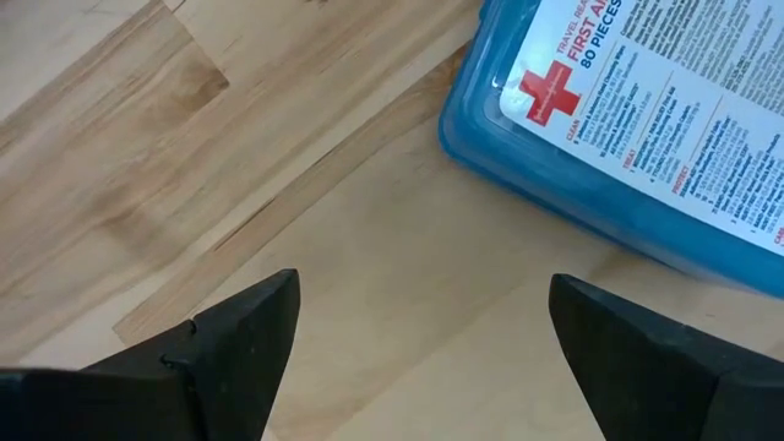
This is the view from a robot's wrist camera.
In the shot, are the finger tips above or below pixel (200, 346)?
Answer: above
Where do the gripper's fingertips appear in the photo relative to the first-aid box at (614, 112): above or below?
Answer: below
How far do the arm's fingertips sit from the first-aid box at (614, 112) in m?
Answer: roughly 0.08 metres
